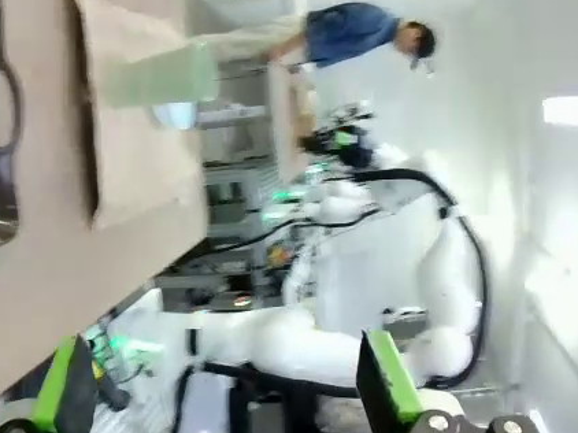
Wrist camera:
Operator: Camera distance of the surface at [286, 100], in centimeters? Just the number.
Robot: 245
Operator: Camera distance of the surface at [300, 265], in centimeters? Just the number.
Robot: 281
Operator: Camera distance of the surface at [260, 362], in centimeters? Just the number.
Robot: 93
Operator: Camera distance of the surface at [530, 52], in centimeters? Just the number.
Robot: 314
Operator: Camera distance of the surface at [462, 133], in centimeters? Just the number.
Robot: 463
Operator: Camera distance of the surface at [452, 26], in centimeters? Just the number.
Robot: 441
